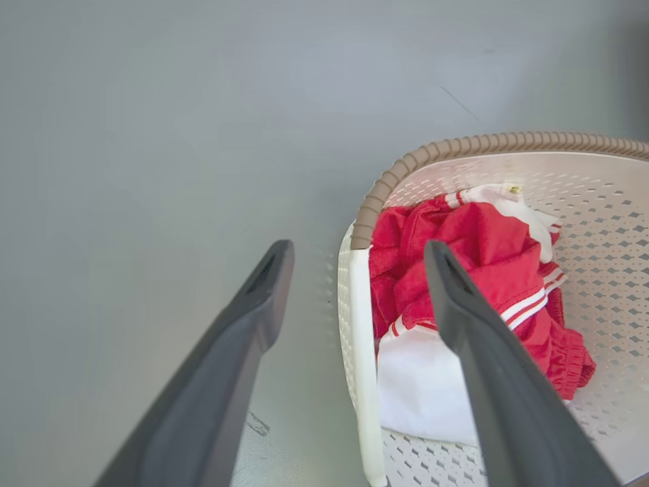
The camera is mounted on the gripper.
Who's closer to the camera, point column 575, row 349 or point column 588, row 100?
point column 575, row 349
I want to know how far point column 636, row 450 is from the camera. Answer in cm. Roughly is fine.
21
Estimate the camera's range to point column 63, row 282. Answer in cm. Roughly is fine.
30
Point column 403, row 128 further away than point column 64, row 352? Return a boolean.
true
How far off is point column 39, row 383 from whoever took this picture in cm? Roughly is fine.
28
